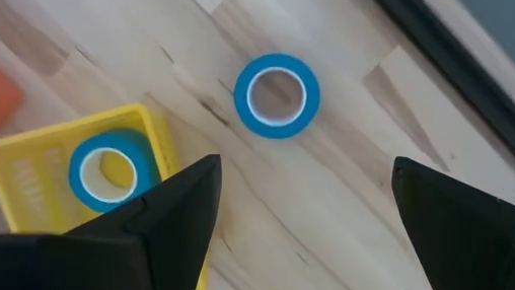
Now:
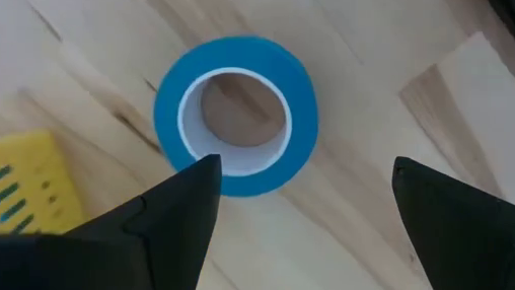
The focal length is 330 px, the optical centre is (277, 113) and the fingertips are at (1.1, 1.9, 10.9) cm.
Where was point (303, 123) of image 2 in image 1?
[312, 95]
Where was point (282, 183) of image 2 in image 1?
[297, 132]
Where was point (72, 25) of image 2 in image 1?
[180, 54]
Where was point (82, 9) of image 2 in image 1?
[187, 45]
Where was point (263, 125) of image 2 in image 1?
[287, 104]
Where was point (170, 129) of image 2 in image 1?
[243, 103]
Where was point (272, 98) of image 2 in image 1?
[294, 84]
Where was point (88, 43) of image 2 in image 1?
[189, 63]
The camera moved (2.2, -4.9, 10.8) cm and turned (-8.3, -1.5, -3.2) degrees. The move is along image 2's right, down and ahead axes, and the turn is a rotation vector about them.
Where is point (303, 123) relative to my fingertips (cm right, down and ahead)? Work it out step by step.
Match in image 1: (312, 95)
Lens distortion: small
Corrected for the turn = (312, 95) rotated by (8.3, 1.5, 3.2) degrees = (324, 49)
Disparity in y = 49 - 123 = -74 px
Pixels from centre = 49 - 113 = -64 px
Depth = (focal length · move down - pixels from centre · move ahead) / disparity = (330 · (-4.9) - (-64) · 10.8) / (-74) = (-1617 - (-691.2)) / (-74) = -925.8 / (-74) = 12.5 cm
Right of the camera = (x - centre x) · depth / focal length = (303 - 277) · 12.5 / 330 = 1.0 cm
Down from the camera = (y - centre y) · depth / focal length = (123 - 113) · 12.5 / 330 = 0.4 cm
From the fingertips = (right, down, depth) - fingertips = (1.0, 0.4, 12.5) - (1.1, 1.9, 10.9) = (-0.1, -1.5, 1.6) cm
Would closing now pinch that exact spot? no
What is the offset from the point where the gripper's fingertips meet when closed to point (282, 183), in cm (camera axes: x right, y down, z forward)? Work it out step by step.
Match in image 1: (297, 132)
Lens distortion: small
Corrected for the turn = (297, 132) rotated by (8.3, 1.5, 3.2) degrees = (306, 85)
Disparity in y = 85 - 183 = -98 px
Pixels from centre = 85 - 113 = -28 px
Depth = (focal length · move down - pixels from centre · move ahead) / disparity = (330 · (-4.9) - (-28) · 10.8) / (-98) = (-1617 - (-302.4)) / (-98) = -1314.6 / (-98) = 13.4 cm
Right of the camera = (x - centre x) · depth / focal length = (282 - 277) · 13.4 / 330 = 0.2 cm
Down from the camera = (y - centre y) · depth / focal length = (183 - 113) · 13.4 / 330 = 2.8 cm
From the fingertips = (right, down, depth) - fingertips = (0.2, 2.8, 13.4) - (1.1, 1.9, 10.9) = (-0.9, 0.9, 2.5) cm
Would closing now pinch that exact spot? no
